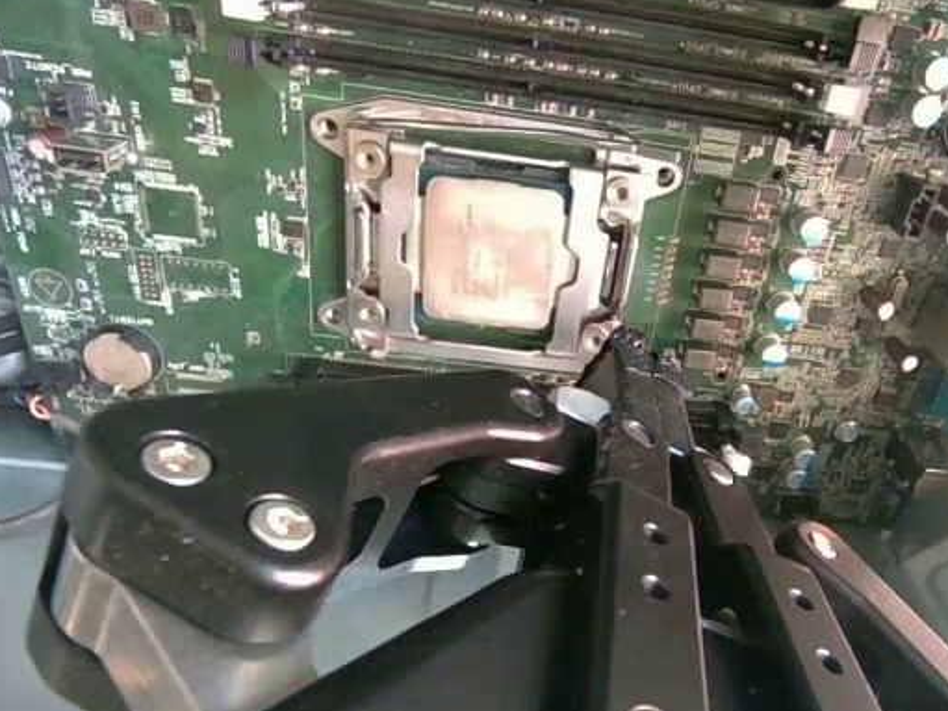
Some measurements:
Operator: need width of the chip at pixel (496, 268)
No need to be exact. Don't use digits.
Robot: forty-four millimetres
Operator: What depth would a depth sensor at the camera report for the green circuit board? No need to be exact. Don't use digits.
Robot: two hundred thirteen millimetres
